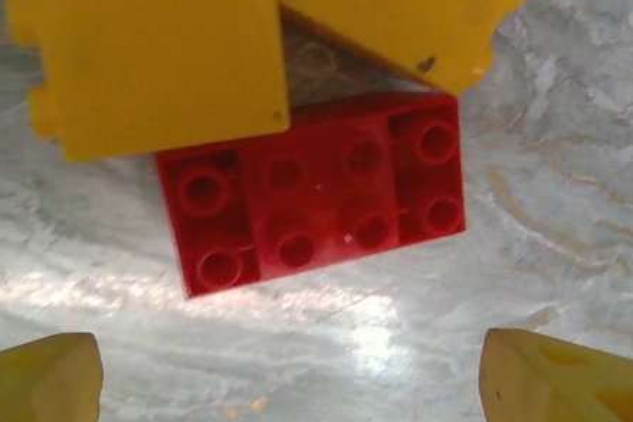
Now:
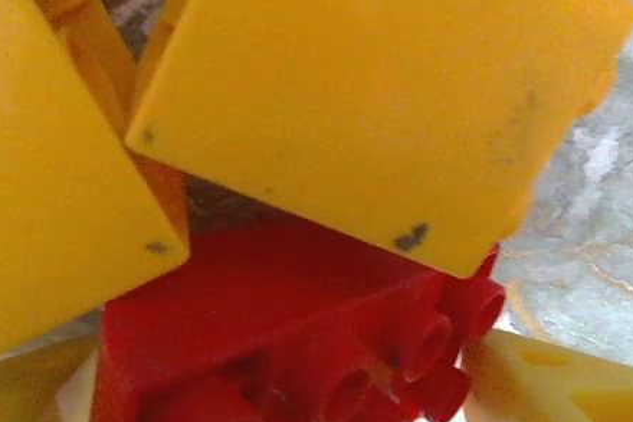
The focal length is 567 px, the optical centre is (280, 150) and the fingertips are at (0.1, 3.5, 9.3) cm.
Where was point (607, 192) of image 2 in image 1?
[552, 101]
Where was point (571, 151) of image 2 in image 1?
[525, 69]
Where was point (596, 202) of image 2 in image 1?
[545, 108]
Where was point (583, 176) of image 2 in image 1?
[534, 88]
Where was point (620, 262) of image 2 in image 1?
[567, 155]
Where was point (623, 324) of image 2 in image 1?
[575, 206]
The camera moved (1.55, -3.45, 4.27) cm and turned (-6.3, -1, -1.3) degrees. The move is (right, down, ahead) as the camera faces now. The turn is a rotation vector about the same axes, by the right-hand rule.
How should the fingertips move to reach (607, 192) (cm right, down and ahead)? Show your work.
Same point in image 1: (552, 101)
Lens distortion: small
With the camera's turn undone = (552, 101) rotated by (6.3, 1, 1.3) degrees = (570, 43)
Parallax in y = 43 - 192 = -149 px
Pixels from centre = 43 - 150 = -107 px
Depth = (focal length * move down - pixels from centre * move ahead) / parallax = (567 * (-3.45) - (-107) * 4.27) / (-149) = (-1956.15 - (-456.89)) / (-149) = -1499.26 / (-149) = 10.1 cm
Right of the camera = (x - centre x) * depth / focal length = (607 - 280) * 10.1 / 567 = 5.8 cm
Down from the camera = (y - centre y) * depth / focal length = (192 - 150) * 10.1 / 567 = 0.7 cm
Offset = (right, down, depth) - fingertips = (5.8, 0.7, 10.1) - (0.1, 3.5, 9.3) = (5.7, -2.8, 0.8) cm
Between the fingers? no
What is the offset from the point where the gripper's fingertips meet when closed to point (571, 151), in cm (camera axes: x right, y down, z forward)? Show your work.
Same point in image 1: (525, 69)
Lens distortion: small
With the camera's turn undone = (525, 69) rotated by (6.3, 1, 1.3) degrees = (545, 9)
Parallax in y = 9 - 151 = -142 px
Pixels from centre = 9 - 150 = -141 px
Depth = (focal length * move down - pixels from centre * move ahead) / parallax = (567 * (-3.45) - (-141) * 4.27) / (-142) = (-1956.15 - (-602.07)) / (-142) = -1354.08 / (-142) = 9.5 cm
Right of the camera = (x - centre x) * depth / focal length = (571 - 280) * 9.5 / 567 = 4.9 cm
Down from the camera = (y - centre y) * depth / focal length = (151 - 150) * 9.5 / 567 = 0.0 cm
Offset = (right, down, depth) - fingertips = (4.9, 0.0, 9.5) - (0.1, 3.5, 9.3) = (4.8, -3.5, 0.2) cm
Between the fingers? no
